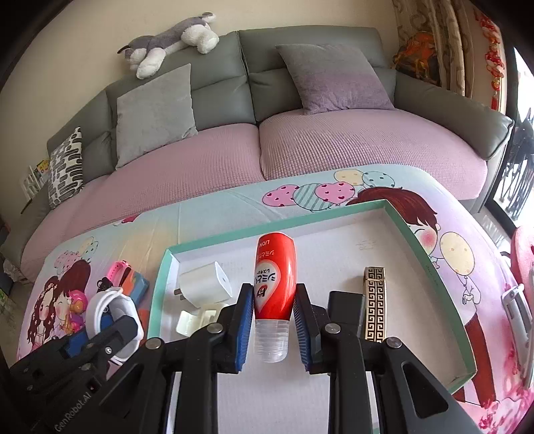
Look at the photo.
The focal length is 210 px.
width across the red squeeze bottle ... 22 mm
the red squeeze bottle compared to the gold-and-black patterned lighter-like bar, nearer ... the red squeeze bottle
